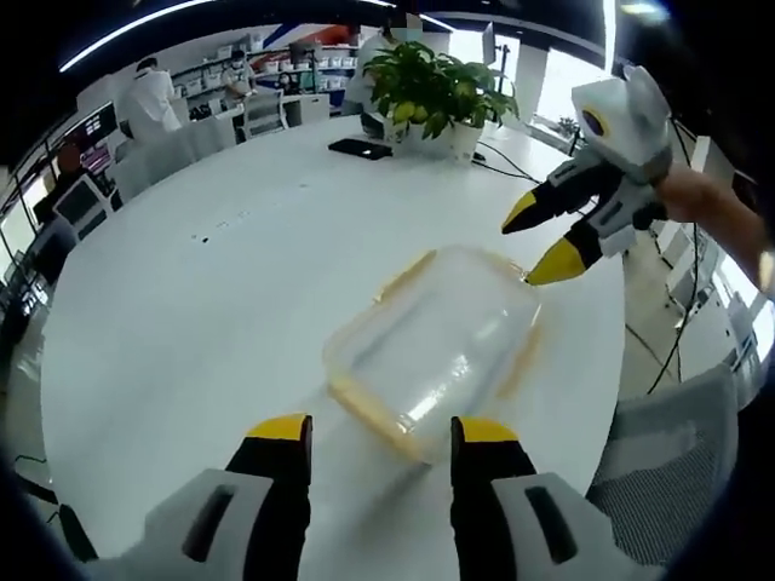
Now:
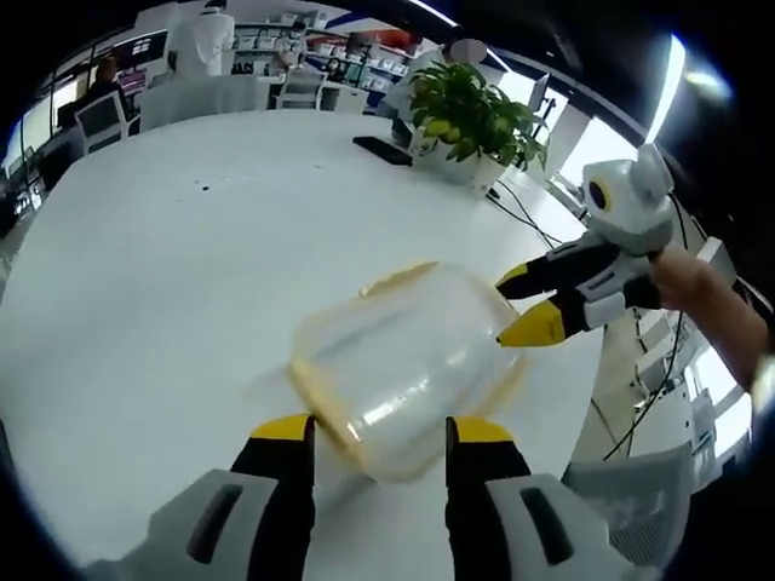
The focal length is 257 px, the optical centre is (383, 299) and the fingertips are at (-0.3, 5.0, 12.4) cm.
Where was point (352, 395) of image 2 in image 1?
[393, 395]
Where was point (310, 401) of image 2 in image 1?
[355, 411]
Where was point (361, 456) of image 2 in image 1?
[411, 446]
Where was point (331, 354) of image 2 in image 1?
[362, 363]
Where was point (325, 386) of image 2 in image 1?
[364, 394]
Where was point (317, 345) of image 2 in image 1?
[347, 359]
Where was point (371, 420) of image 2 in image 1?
[414, 411]
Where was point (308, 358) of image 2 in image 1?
[342, 373]
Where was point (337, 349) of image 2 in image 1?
[366, 357]
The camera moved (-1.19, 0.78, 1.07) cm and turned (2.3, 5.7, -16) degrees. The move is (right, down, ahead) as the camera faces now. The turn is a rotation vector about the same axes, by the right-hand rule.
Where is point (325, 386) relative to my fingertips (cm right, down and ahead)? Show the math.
Same point in image 1: (364, 394)
Lens distortion: too large to triangulate
Estimated depth ≈ 17.8 cm
Right of the camera ≈ -4.3 cm
Down from the camera ≈ 6.4 cm
Offset = (right, down, depth) - fingertips = (-4.3, 6.4, 17.8) - (-0.3, 5.0, 12.4) = (-4.0, 1.4, 5.4) cm
Between the fingers? no
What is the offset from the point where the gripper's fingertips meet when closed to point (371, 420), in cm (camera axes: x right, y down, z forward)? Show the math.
Same point in image 1: (414, 411)
Lens distortion: small
Without the rotation = (414, 411) rotated by (-2.3, -5.7, 16) degrees = (355, 424)
Shift in x = 355 - 371 = -16 px
Pixels from centre = 355 - 383 = -28 px
Depth = (focal length * move right - pixels from centre * move ahead) / shift = (257 * (-1.19) - (-28) * 1.07) / (-16) = (-305.83 - (-29.96)) / (-16) = -275.87 / (-16) = 17.2 cm
Right of the camera ≈ -0.9 cm
Down from the camera ≈ 8.8 cm
Offset = (right, down, depth) - fingertips = (-0.9, 8.8, 17.2) - (-0.3, 5.0, 12.4) = (-0.6, 3.8, 4.8) cm
Between the fingers? no
